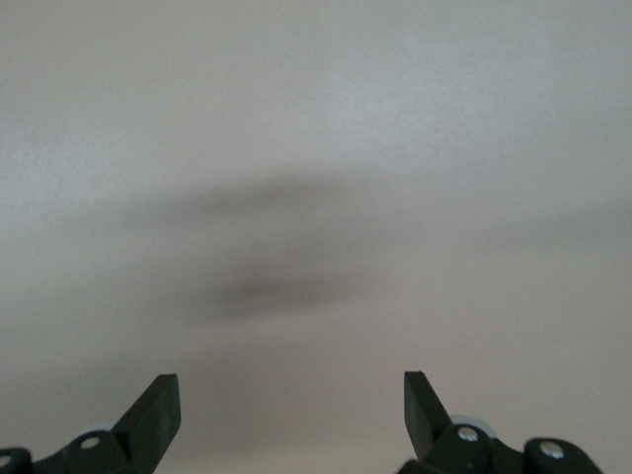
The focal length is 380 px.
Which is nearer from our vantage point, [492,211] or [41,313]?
[492,211]

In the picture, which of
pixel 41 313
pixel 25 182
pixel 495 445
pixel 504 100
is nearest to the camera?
pixel 495 445

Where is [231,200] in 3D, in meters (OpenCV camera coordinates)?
(-0.083, -0.036, 0.365)

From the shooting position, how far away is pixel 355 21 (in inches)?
12.74

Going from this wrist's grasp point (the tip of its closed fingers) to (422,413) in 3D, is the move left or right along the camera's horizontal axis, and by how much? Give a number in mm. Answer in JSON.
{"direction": "right", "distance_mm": 44}

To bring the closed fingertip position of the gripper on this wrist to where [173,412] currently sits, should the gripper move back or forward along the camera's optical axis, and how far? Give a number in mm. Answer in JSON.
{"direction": "back", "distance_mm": 21}

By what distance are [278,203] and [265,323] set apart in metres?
0.12

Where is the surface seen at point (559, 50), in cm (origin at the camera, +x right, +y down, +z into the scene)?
(20.6, -16.0, 32.3)

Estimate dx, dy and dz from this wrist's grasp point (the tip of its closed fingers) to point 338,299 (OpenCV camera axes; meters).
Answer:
(0.031, 0.002, 0.223)

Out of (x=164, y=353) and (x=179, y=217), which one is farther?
(x=164, y=353)

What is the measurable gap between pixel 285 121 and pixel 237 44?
0.08 metres

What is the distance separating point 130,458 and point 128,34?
0.35 m

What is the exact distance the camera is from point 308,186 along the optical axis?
0.36m

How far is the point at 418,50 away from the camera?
32.7 centimetres

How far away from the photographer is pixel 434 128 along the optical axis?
342 mm

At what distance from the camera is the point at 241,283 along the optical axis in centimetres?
38.4

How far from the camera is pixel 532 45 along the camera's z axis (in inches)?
12.71

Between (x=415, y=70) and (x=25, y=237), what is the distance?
40.8 centimetres

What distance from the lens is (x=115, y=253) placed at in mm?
380

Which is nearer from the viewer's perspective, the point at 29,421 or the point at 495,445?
the point at 495,445

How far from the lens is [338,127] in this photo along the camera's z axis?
1.132ft

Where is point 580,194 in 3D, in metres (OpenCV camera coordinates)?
(0.243, -0.041, 0.351)

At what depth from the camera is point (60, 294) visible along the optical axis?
39.2cm

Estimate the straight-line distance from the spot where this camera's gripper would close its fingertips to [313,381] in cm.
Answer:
26.2

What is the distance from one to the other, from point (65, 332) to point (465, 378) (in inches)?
16.79

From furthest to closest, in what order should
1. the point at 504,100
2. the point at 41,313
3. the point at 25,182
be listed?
the point at 41,313
the point at 25,182
the point at 504,100

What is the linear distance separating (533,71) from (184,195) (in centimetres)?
33.3
